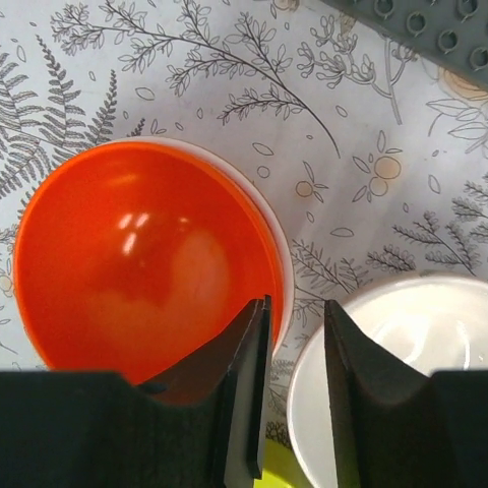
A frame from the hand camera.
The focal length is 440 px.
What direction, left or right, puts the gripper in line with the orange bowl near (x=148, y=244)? Left for the orange bowl near (x=148, y=244).
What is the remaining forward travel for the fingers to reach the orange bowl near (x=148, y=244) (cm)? Approx. 5.3 cm.
